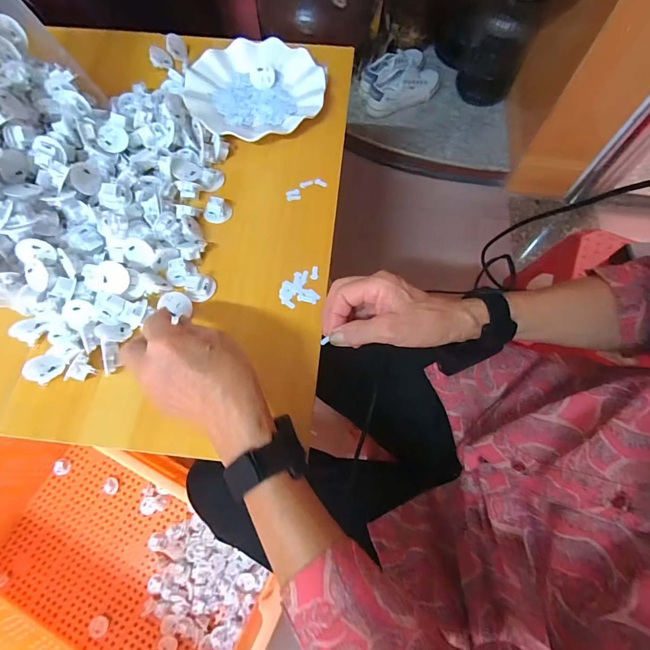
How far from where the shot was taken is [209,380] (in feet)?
0.89

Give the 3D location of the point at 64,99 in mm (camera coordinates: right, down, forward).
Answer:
(-292, -252, 423)

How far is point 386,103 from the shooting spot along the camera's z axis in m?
1.08

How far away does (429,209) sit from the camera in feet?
3.52

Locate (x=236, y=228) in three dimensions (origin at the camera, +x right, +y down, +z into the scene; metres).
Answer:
(-0.104, -0.114, 0.444)

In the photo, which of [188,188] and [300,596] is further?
[188,188]

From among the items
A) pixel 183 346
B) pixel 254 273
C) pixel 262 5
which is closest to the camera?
pixel 183 346

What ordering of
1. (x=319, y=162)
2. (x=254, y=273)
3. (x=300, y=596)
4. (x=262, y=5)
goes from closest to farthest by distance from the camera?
1. (x=300, y=596)
2. (x=254, y=273)
3. (x=319, y=162)
4. (x=262, y=5)

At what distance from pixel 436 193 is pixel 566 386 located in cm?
83.6

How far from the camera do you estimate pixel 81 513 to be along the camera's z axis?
2.549 feet

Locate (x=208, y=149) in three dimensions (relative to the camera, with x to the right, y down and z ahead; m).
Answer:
(-0.144, -0.217, 0.468)

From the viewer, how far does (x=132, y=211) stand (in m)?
0.42

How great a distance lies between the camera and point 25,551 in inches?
29.56

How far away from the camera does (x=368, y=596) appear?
231 millimetres

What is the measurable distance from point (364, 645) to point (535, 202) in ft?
3.89

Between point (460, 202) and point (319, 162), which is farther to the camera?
point (460, 202)

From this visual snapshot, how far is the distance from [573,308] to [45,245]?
0.52 meters

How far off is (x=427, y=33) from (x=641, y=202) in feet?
2.60

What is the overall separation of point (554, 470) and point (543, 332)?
128 millimetres

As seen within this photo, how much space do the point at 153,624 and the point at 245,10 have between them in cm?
153.1

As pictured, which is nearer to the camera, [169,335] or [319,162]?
[169,335]

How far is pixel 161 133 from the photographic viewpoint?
0.45 metres

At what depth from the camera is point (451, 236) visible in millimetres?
1042
